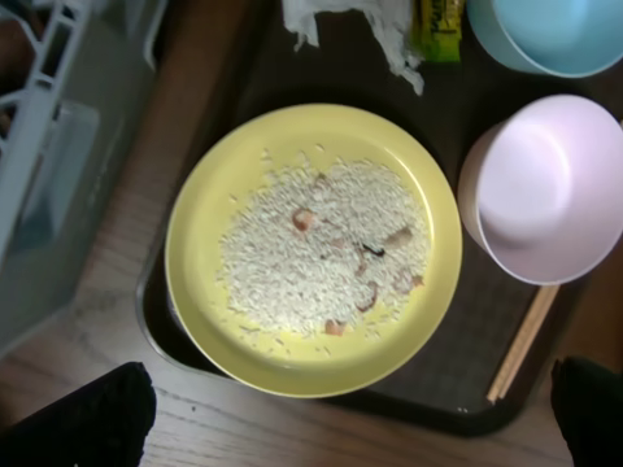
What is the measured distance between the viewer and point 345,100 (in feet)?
0.869

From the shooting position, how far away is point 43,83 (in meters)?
0.153

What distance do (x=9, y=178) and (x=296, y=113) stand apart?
14.2 cm

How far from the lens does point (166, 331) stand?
27.4 centimetres

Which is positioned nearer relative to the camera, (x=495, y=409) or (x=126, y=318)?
(x=126, y=318)

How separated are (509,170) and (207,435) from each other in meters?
0.280

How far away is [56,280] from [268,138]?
135 millimetres

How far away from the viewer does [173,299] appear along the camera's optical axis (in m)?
0.252

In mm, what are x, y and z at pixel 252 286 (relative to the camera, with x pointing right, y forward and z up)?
(-37, 273, -34)

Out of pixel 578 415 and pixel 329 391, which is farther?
pixel 329 391

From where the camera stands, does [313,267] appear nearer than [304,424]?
Yes

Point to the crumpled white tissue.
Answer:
(378, 17)

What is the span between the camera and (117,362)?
27.2cm

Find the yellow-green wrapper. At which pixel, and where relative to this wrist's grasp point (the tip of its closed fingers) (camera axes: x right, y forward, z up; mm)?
(438, 30), offset (73, 164, 162)

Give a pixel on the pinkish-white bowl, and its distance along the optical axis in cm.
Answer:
(550,188), 30.0 cm

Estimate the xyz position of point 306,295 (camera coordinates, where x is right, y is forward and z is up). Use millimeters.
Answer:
(-2, 278, -40)

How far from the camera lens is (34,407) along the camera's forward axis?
26.9cm

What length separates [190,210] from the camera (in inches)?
9.95

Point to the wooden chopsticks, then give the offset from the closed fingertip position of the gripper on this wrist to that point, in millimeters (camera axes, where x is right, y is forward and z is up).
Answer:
[523,344], offset (162, 226, -54)

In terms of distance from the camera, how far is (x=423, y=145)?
27.9 cm

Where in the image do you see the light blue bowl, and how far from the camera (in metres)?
(561, 31), 0.280 metres

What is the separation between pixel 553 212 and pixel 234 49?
9.85 inches

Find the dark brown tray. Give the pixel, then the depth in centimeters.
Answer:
(448, 357), 31.3 centimeters
